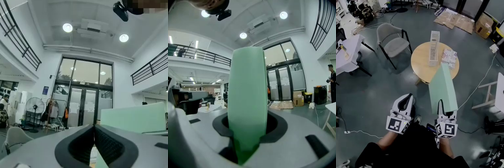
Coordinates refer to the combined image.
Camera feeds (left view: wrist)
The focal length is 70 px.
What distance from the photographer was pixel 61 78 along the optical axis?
3780mm

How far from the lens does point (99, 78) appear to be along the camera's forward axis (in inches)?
151.52

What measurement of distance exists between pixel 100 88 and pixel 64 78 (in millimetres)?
2013

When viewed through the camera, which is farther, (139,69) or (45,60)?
(45,60)

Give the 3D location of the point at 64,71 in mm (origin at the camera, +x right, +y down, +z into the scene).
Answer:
(-1118, -755, 3952)

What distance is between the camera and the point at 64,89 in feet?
11.702

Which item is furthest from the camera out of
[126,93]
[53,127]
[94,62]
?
[94,62]

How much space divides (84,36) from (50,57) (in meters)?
2.286

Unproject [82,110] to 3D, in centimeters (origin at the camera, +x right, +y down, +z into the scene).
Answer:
(-7.1, 127.1, 319.4)

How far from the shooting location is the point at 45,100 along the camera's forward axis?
3.042 m

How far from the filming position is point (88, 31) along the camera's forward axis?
3008mm

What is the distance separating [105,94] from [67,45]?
11.209 ft

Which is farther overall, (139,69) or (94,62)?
(94,62)

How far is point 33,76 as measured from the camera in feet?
10.363

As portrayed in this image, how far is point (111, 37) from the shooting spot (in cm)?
342.1

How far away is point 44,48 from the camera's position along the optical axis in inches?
152.57

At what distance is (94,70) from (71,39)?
2.258 meters
